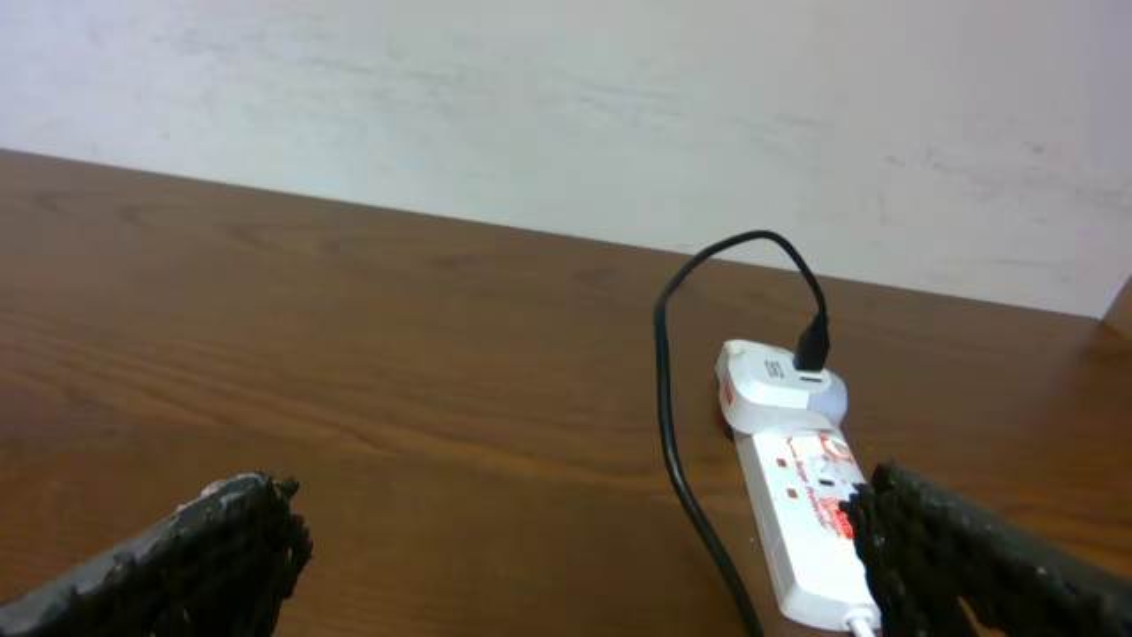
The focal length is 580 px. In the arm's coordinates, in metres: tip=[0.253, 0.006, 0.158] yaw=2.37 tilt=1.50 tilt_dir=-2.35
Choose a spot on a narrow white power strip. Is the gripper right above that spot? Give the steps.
Narrow white power strip: at (784, 404)
Where the gripper would land: below the image
Error right in the image: about 0.144 m
Error up in the image: about 0.210 m
Image right, in the arm's axes = (cos(yaw), sin(yaw)) = (cos(2.37), sin(2.37)) = (-0.717, 0.697)
Image up, in the arm's axes = (-sin(yaw), cos(yaw)) = (-0.697, -0.717)
Move = error right * image right + error up * image up = 0.144 * (-0.717, 0.697) + 0.210 * (-0.697, -0.717) = (-0.250, -0.050) m
New position = tip + move = (0.253, 0.006) + (-0.250, -0.050) = (0.003, -0.044) m
Distance to move = sqrt((-0.250)^2 + (-0.050)^2) = 0.255 m
Lined up (within 0.02 m)? 0.255 >= 0.02, so no
